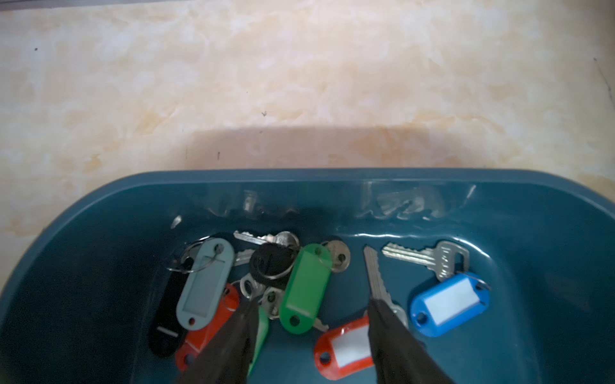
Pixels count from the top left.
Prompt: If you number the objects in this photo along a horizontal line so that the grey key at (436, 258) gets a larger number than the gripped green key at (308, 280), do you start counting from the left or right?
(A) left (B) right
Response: A

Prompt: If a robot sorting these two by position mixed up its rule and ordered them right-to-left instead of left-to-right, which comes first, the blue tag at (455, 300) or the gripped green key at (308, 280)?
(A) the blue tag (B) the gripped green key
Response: A

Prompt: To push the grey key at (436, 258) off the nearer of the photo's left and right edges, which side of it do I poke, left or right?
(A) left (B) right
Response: A

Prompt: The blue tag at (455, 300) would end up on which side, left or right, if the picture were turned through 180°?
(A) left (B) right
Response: A

